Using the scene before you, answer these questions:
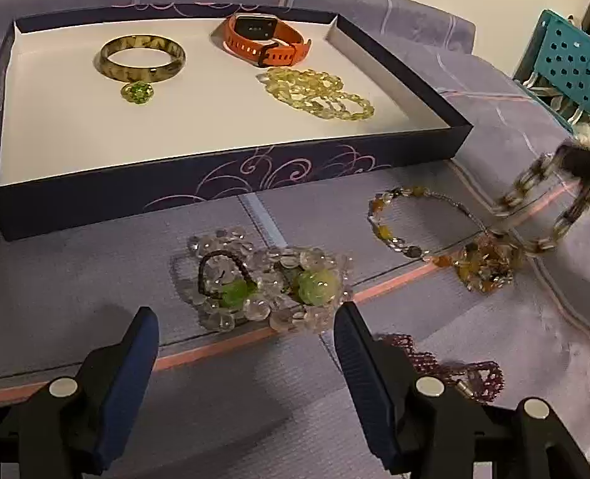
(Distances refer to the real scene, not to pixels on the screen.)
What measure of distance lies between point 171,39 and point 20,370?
0.26m

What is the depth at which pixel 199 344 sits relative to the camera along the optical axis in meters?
0.13

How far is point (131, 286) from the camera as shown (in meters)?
0.14

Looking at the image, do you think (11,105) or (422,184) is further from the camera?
(422,184)

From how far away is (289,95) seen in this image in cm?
25.4

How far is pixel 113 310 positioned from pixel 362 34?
1.043 feet

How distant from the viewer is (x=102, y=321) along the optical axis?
0.413ft

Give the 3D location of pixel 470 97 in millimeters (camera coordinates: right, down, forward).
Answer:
(202, -155, 379)

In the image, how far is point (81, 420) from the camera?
0.221 ft

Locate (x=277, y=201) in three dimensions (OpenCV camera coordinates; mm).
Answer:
(-9, -19, 192)

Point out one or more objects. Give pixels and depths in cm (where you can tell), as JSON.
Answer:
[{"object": "green ring", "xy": [137, 93]}, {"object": "tortoiseshell bangle", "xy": [142, 59]}, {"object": "amber bead necklace", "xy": [430, 230]}, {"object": "orange watch", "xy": [264, 37]}, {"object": "teal chair", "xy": [574, 61]}, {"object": "dark tray", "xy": [217, 176], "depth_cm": 16.6}]

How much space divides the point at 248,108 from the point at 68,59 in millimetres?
137

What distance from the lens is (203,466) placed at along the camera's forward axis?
107 mm

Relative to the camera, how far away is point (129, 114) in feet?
0.65

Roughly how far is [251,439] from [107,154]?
0.493 feet

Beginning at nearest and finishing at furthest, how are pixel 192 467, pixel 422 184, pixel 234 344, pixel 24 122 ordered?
pixel 192 467 < pixel 234 344 < pixel 24 122 < pixel 422 184

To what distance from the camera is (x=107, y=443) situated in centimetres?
6.7

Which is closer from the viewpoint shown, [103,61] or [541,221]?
[103,61]
